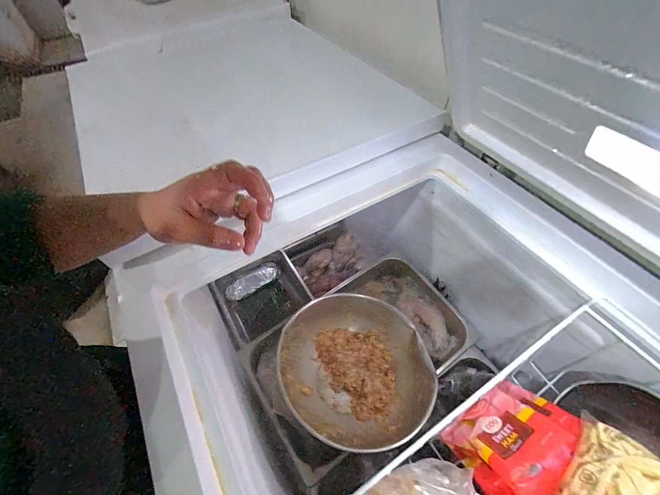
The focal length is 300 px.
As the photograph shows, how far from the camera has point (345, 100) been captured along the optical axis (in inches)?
38.27

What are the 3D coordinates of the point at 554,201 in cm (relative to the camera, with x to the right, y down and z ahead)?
(38.8, -7.9, 51.8)

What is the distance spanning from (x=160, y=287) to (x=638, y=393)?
769 mm

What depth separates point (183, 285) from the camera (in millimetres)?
508

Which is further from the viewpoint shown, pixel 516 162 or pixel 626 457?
pixel 516 162

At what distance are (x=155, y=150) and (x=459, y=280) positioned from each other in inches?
76.32

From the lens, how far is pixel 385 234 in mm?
1064

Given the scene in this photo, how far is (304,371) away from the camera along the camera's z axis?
0.70 m

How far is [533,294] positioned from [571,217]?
0.16 metres

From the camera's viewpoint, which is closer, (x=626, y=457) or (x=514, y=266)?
(x=626, y=457)

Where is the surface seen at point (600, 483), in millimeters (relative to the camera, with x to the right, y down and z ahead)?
(338, 295, 374)

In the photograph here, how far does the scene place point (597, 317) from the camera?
47.6 centimetres

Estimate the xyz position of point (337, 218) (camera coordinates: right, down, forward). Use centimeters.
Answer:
(1.6, -5.6, 58.6)

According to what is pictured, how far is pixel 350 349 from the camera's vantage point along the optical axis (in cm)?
74.6

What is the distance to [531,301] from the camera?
23.24 inches

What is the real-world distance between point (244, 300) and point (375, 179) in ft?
2.23

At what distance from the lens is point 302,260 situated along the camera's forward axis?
123.0 cm

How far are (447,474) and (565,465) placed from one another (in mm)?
172

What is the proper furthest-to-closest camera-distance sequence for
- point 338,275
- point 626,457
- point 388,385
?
point 338,275 → point 388,385 → point 626,457

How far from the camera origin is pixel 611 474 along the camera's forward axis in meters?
0.37

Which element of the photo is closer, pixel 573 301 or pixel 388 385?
pixel 573 301

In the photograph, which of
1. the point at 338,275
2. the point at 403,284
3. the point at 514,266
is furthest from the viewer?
the point at 338,275

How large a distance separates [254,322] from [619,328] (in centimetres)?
92.4
